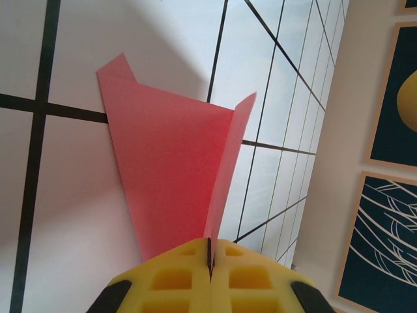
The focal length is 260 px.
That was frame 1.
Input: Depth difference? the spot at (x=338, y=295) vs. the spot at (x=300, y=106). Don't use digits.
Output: Ten inches.
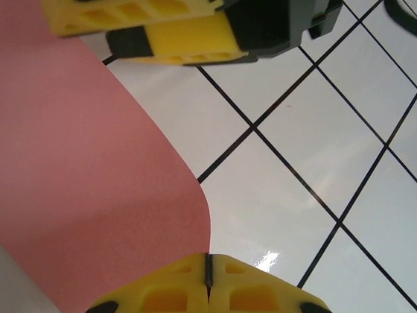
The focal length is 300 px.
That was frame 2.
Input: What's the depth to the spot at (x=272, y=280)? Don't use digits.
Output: Three inches.
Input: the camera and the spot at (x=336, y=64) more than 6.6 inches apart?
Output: Yep.
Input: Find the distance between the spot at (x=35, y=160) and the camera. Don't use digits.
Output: Six inches.
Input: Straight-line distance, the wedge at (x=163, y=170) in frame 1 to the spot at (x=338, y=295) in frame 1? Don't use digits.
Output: Twenty-eight inches.
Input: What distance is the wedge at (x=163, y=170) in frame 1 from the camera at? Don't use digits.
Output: Five inches.
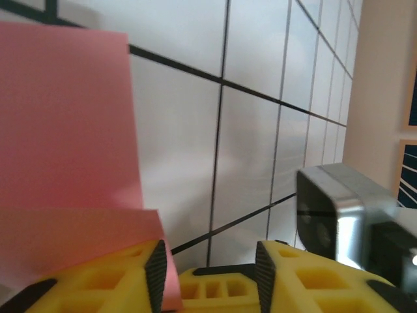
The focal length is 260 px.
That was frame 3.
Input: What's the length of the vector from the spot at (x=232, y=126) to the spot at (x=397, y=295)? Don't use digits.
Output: Five inches.
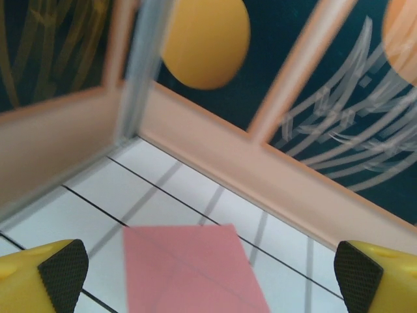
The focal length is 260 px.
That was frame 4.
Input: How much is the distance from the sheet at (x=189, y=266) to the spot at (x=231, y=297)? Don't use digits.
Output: Three inches.
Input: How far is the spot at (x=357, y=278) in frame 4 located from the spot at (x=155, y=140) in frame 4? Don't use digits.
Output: Twenty-one inches.
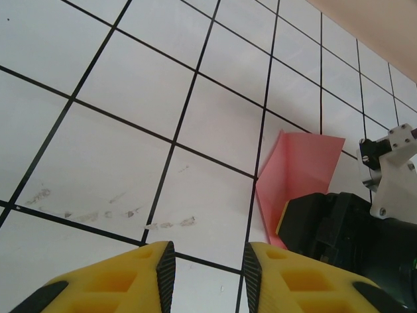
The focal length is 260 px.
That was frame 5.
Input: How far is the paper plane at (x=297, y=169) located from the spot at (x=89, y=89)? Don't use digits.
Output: Ten inches.
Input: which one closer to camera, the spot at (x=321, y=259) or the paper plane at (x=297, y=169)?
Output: The spot at (x=321, y=259).
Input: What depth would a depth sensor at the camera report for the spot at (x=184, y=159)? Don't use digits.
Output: Ten inches.
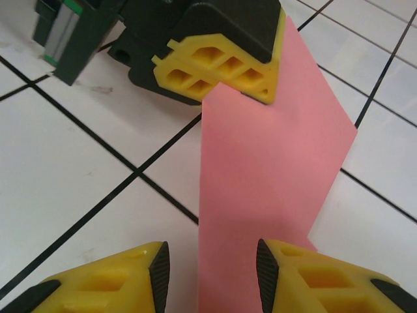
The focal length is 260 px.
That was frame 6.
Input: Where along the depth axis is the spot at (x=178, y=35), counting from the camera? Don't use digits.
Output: Three inches.
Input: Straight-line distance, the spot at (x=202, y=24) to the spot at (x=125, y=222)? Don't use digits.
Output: Four inches.
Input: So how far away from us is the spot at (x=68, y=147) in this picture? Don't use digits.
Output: Six inches.
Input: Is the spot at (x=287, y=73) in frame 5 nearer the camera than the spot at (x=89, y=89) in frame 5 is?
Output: Nope.
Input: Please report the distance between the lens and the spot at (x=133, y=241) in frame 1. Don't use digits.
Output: Five inches.
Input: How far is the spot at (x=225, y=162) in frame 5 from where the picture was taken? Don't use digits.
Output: Eleven inches.
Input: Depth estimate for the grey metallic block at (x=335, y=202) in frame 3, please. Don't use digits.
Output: Four inches.
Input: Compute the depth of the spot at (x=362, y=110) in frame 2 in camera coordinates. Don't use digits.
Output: Eleven inches.
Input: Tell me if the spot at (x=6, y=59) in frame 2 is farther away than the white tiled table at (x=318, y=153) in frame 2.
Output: Nope.
